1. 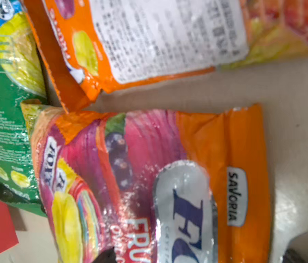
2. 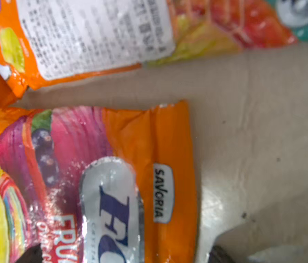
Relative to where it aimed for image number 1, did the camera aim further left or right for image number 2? Right
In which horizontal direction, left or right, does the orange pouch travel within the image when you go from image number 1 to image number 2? Left
